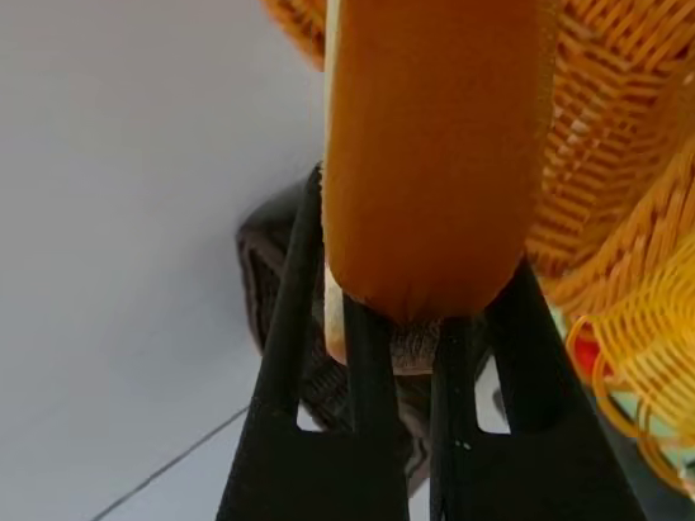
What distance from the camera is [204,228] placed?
1.715ft

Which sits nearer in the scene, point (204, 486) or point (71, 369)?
point (71, 369)

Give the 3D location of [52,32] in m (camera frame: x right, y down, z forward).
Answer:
(-0.110, -0.085, 0.297)

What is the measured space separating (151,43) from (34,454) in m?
0.42

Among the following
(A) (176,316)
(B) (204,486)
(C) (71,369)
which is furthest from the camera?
(B) (204,486)

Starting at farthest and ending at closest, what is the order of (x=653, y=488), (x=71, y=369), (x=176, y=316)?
1. (x=176, y=316)
2. (x=71, y=369)
3. (x=653, y=488)

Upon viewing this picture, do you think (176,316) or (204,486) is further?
(204,486)

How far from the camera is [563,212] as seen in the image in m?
0.28

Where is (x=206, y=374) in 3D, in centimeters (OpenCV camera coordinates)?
(-13.5, 10.7, 78.2)

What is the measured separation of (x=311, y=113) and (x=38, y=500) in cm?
47.2

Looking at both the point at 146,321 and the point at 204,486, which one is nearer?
the point at 146,321

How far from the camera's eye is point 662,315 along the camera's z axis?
1.110 feet

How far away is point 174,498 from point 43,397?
16.40 inches

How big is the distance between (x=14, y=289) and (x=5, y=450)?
22.7 cm

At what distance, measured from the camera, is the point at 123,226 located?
449 millimetres

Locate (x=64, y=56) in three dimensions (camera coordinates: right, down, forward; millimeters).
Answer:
(-110, -79, 311)

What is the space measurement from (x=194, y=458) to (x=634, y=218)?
0.83 metres

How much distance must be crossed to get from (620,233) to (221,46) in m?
0.22

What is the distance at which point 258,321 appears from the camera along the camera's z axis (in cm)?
69.6

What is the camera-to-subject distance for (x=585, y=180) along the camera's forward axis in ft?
0.93

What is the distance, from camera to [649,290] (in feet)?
1.10

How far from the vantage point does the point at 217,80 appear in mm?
396

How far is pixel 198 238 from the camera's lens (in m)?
0.53
